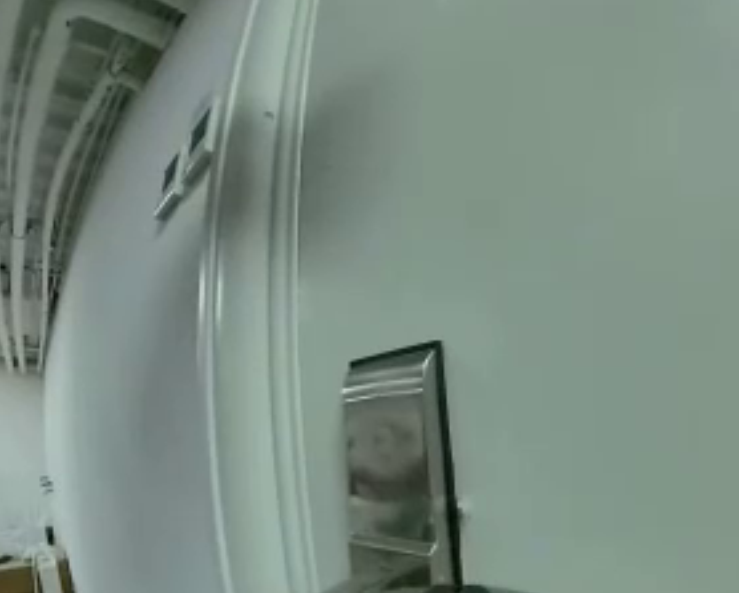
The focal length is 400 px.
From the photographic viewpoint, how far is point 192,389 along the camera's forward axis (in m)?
0.428

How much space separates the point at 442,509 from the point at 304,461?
0.125 meters

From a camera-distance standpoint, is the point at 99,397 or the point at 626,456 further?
the point at 99,397

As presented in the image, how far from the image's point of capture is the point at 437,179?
0.224 meters

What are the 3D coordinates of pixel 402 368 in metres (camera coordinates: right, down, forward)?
(0.017, 0.037, 0.207)

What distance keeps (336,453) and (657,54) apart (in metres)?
0.276

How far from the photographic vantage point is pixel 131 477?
62.1 cm

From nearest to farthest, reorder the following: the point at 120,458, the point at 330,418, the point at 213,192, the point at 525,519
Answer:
the point at 525,519
the point at 330,418
the point at 213,192
the point at 120,458

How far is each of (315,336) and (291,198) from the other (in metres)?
0.122

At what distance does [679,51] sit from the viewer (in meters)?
0.138

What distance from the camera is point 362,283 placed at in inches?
9.94

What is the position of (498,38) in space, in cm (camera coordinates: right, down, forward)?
(6.6, -15.2, 21.5)

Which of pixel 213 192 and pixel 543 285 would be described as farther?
pixel 213 192

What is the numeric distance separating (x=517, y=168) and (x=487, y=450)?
0.136m

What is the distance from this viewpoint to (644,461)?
11.6 centimetres

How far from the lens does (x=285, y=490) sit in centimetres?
26.9

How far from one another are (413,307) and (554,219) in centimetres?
8.7

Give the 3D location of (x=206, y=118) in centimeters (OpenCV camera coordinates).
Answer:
(-22.0, -23.9, 53.7)

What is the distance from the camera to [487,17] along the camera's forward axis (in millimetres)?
225

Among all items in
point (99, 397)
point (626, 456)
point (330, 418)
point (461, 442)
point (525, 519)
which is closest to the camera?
point (626, 456)

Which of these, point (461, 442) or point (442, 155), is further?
point (442, 155)

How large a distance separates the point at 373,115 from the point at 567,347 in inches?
8.31

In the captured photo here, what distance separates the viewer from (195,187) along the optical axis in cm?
53.5
